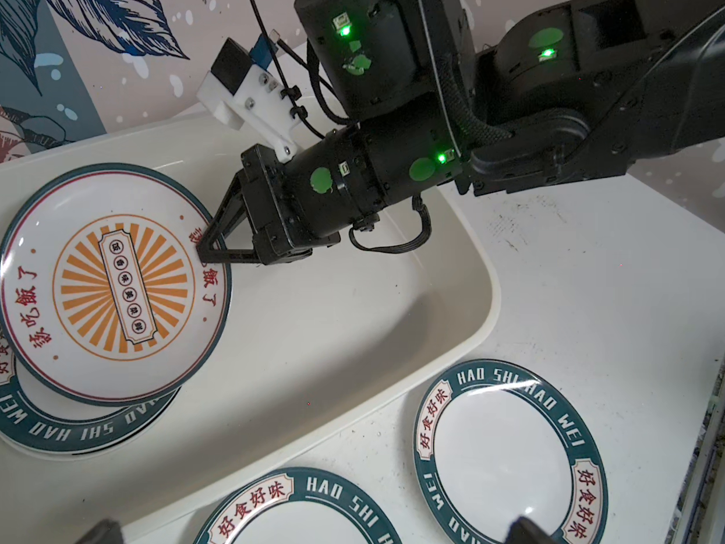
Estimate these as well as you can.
Would the green-rimmed plate seen at [71, 435] be cut away before the middle if you cropped the photo bit by bit from its left side? Answer: yes
Is the horizontal gap from the sunburst plate seen at [112, 285] to the left edge bigger than half the image width? Answer: no
